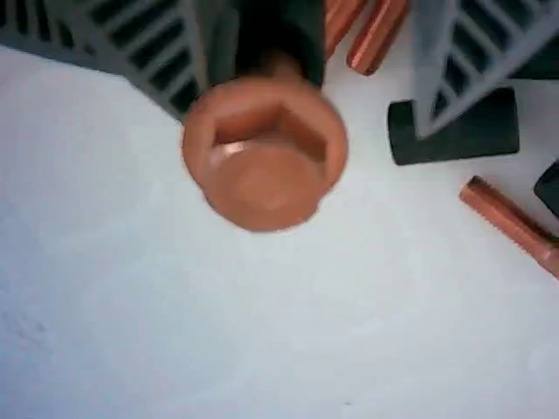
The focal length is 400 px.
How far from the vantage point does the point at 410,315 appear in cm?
24.4

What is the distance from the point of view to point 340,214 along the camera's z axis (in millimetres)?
253

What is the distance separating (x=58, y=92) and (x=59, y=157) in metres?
0.040

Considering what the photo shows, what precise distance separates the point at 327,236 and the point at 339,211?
1.9 cm

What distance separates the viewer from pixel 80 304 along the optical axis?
205mm

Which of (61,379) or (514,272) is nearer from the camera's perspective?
(61,379)

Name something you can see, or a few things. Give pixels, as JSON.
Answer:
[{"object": "copper bolt", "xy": [265, 161]}, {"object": "black sleeve", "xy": [454, 130]}]

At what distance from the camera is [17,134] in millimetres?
221

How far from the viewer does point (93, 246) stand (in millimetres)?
214

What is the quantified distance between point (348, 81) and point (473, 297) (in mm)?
168

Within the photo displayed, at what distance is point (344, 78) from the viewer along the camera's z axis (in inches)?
11.29

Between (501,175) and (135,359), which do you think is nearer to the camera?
(135,359)

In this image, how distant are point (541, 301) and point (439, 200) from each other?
0.093m

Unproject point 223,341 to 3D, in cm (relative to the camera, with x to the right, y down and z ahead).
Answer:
(-2.5, 7.4, 21.5)

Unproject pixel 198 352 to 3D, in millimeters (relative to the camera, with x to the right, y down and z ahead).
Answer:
(-38, 78, 211)

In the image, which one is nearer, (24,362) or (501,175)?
(24,362)

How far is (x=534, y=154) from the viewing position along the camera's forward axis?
0.983ft

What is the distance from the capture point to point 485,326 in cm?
25.2
